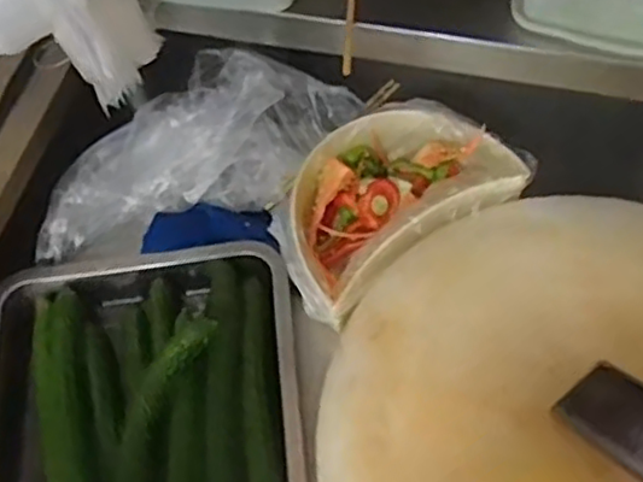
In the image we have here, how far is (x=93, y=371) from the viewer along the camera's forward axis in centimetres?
74.6

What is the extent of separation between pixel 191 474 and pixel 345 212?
0.990 ft

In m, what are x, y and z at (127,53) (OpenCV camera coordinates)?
(-0.165, -0.160, 0.666)

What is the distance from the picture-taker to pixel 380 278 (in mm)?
712

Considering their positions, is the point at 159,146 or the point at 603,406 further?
the point at 159,146

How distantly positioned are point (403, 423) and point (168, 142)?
36.7cm

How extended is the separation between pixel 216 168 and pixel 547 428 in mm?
401

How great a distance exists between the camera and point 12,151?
0.816 m

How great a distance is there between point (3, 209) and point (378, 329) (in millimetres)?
405

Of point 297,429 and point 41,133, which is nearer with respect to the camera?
point 297,429

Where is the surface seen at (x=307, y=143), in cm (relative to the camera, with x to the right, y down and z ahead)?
(-1.5, -10.5, 83.7)

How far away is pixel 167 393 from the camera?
68.9cm

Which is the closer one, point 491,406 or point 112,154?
point 491,406

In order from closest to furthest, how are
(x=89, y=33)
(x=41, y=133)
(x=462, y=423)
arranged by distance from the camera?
1. (x=89, y=33)
2. (x=462, y=423)
3. (x=41, y=133)

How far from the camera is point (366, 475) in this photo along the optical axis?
0.655 m

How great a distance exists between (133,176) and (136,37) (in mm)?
175

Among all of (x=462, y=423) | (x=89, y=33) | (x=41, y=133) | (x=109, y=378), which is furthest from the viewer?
(x=41, y=133)

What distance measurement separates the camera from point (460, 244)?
0.732 m

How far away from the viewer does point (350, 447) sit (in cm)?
66.5

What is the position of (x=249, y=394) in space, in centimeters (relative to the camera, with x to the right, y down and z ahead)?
(-6.7, 14.2, 71.8)

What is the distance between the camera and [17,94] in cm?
81.8

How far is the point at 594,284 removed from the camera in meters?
0.708

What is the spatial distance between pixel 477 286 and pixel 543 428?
13.9 centimetres
